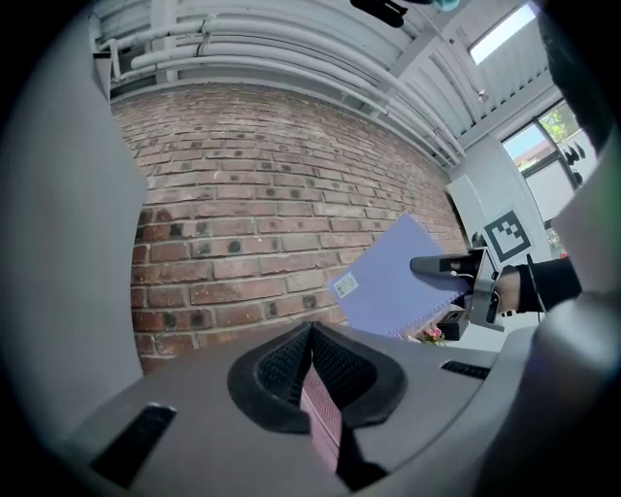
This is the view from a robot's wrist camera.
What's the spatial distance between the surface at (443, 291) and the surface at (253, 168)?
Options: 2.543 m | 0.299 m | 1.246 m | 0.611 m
0.611 m

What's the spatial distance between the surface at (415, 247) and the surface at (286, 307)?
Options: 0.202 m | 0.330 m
0.330 m

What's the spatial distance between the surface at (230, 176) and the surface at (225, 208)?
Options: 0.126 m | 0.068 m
0.126 m

